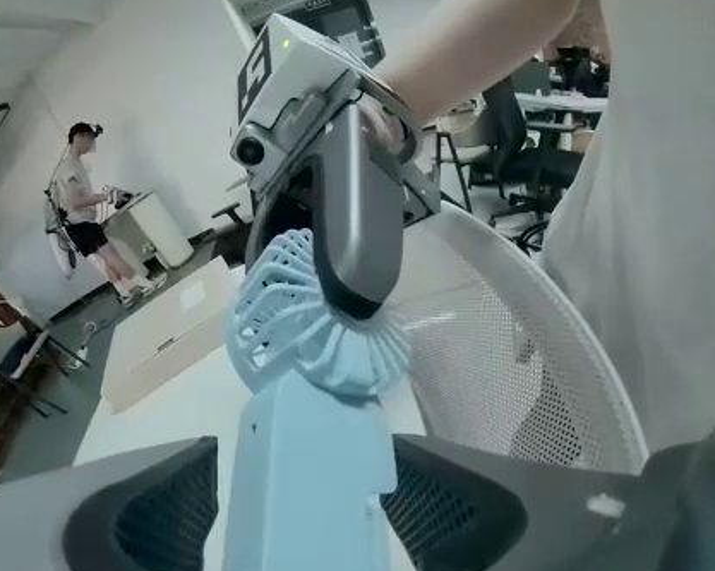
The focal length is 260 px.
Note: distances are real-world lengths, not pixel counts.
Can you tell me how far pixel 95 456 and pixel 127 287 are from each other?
7.205ft

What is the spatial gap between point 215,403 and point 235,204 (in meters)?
1.831

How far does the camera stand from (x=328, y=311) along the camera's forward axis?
8.3 centimetres

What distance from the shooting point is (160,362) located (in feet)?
1.103

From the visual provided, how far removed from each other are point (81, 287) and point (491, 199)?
477.8 centimetres

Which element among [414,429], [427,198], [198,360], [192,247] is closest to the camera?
[427,198]

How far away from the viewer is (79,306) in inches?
91.84

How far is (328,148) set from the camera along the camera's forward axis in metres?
0.112

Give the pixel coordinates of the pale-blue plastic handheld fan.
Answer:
(307,463)

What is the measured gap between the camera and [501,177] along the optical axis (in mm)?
1541

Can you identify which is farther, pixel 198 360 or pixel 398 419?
pixel 198 360

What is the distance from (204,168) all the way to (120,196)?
2.975 ft

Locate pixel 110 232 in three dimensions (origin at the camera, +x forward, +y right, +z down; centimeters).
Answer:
(178.0, -234.6, -59.7)

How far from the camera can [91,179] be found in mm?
1657

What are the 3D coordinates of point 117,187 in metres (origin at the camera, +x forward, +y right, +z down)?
(1.798, -2.295, -1.064)

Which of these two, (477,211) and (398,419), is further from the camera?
(477,211)

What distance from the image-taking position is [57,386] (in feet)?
3.686

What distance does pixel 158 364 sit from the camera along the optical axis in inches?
13.19
